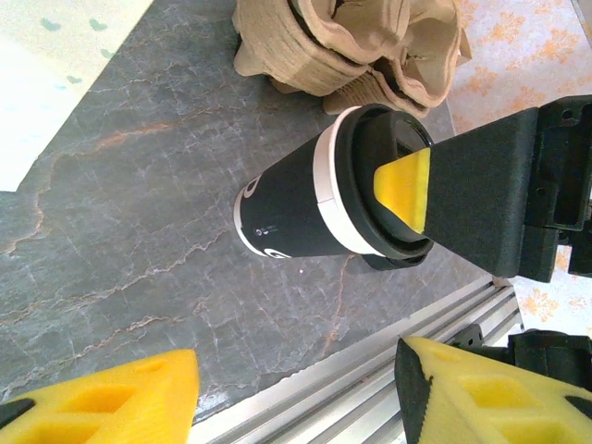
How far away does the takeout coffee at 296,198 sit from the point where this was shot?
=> Approximately 208 mm
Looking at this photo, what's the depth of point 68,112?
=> Approximately 111 mm
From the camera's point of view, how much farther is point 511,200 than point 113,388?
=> Approximately 52 mm
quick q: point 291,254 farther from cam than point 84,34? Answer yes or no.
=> Yes
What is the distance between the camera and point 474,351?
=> Approximately 420 mm
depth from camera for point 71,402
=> Approximately 67 mm
